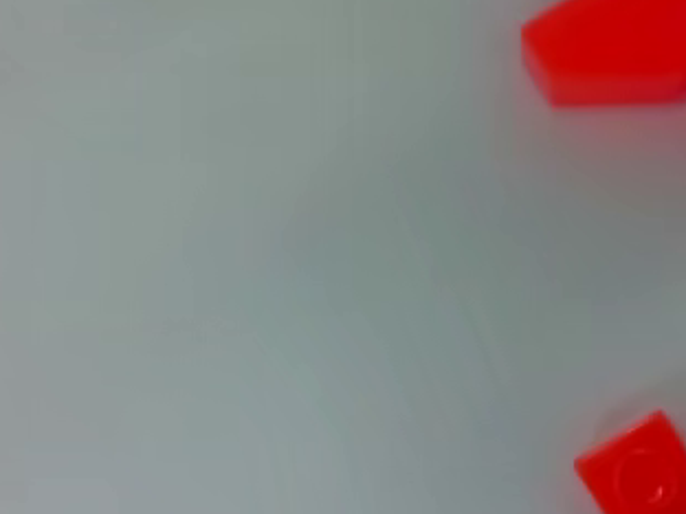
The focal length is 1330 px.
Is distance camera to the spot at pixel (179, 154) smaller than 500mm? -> Yep.
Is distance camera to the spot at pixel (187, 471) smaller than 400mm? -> Yep.
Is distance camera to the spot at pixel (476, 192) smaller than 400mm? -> Yep.
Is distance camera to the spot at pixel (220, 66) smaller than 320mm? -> Yep.
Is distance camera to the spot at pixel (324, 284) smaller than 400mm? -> Yep.
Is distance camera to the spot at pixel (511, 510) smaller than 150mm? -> Nope.
